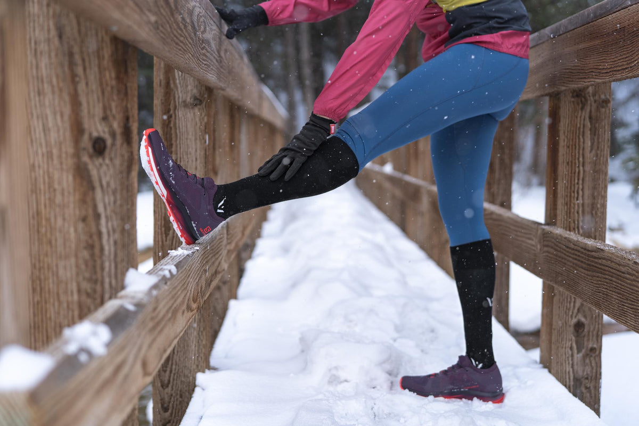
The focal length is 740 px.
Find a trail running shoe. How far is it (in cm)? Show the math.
Location: (179, 191)
Edge pixels: (145, 131), (207, 233)
Apparent span = sqrt((207 - 145)**2 + (233 - 131)**2) = 119 px
True span ~ 28.7 cm
Depth = focal length * true span / apparent span = 740 * 28.7 / 119 = 178.5 cm
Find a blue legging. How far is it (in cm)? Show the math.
Location: (450, 122)
Edge pixels: (450, 243), (467, 44)
Apparent span = sqrt((467 - 450)**2 + (243 - 44)**2) = 200 px
True span ~ 51.5 cm
Depth = focal length * true span / apparent span = 740 * 51.5 / 200 = 190.6 cm
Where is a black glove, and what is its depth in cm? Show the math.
Location: (297, 149)
Edge pixels: (269, 178), (329, 119)
Apparent span = sqrt((329 - 269)**2 + (178 - 119)**2) = 84 px
True span ~ 20.6 cm
Depth = focal length * true span / apparent span = 740 * 20.6 / 84 = 181.5 cm
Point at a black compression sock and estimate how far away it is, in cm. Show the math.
Location: (300, 186)
Edge pixels: (215, 205), (355, 157)
Apparent span = sqrt((355 - 215)**2 + (205 - 157)**2) = 148 px
True span ~ 36.4 cm
Depth = focal length * true span / apparent span = 740 * 36.4 / 148 = 182.0 cm
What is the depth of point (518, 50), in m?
1.947
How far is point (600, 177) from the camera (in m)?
2.213
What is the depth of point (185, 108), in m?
2.026
